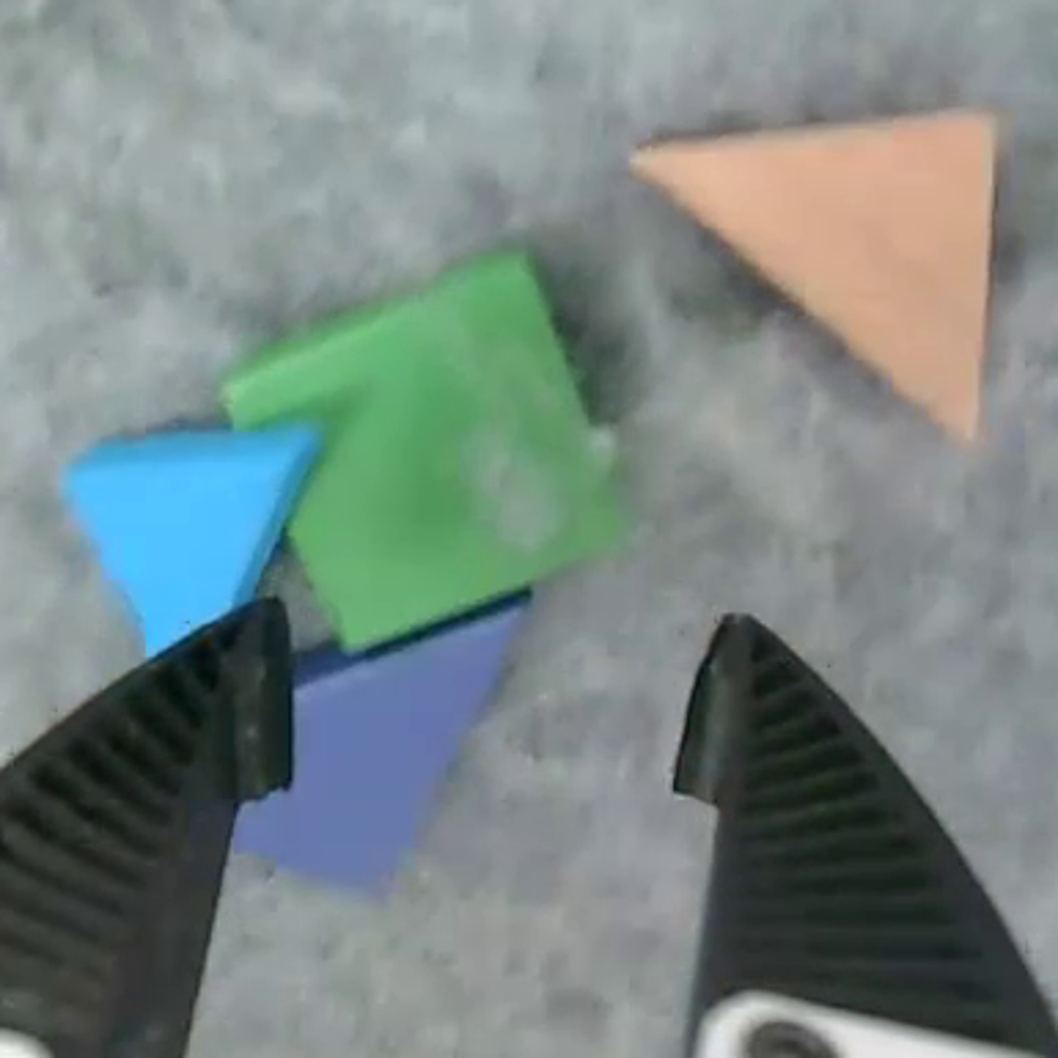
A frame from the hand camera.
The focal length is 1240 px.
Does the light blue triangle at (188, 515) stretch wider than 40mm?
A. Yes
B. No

B. No

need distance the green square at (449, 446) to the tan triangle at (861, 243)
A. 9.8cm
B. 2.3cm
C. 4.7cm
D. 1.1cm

C. 4.7cm

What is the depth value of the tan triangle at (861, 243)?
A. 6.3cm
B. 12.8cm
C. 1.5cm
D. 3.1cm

B. 12.8cm

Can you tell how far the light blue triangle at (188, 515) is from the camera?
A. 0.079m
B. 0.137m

B. 0.137m

